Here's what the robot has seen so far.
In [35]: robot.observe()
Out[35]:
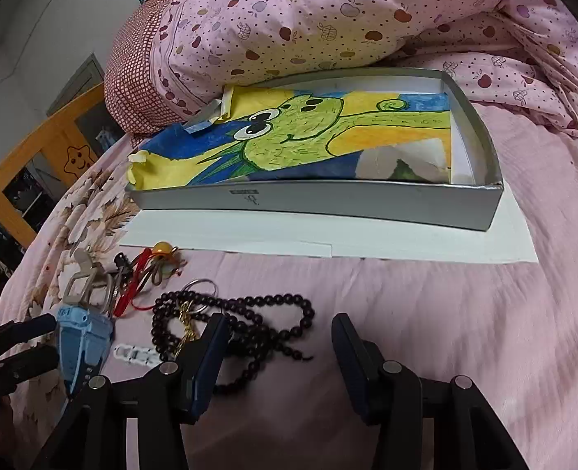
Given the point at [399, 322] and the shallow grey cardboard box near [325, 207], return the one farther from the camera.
The shallow grey cardboard box near [325, 207]
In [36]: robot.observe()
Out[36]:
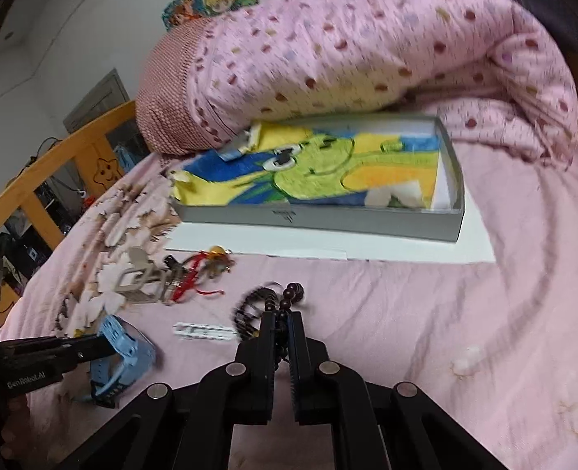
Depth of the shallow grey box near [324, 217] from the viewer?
Roughly 23.1 cm
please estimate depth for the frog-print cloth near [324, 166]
Roughly 34.1 cm
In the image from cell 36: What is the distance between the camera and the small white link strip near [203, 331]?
Roughly 19.1 cm
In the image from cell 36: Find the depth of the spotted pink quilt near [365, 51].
Roughly 25.8 cm
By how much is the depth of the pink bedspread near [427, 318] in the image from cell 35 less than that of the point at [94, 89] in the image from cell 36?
102.1 cm
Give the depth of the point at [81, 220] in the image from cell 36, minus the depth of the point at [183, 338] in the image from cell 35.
29.5 cm
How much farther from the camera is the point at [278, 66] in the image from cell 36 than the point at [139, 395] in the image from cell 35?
26.6 cm
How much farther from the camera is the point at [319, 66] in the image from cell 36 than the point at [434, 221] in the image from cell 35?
16.6 cm
